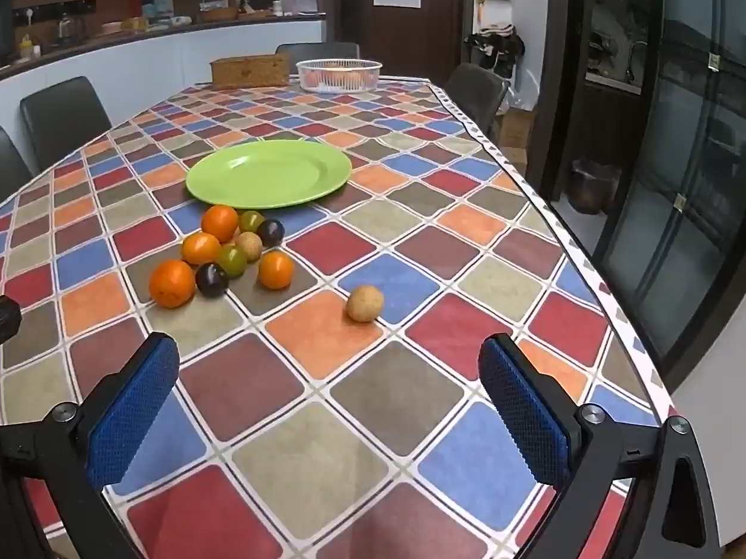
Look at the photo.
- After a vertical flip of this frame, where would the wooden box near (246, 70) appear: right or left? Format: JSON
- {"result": "left"}
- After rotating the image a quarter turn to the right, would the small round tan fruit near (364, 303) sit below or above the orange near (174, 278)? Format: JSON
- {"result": "below"}
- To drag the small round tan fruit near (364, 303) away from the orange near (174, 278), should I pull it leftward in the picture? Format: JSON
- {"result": "no"}
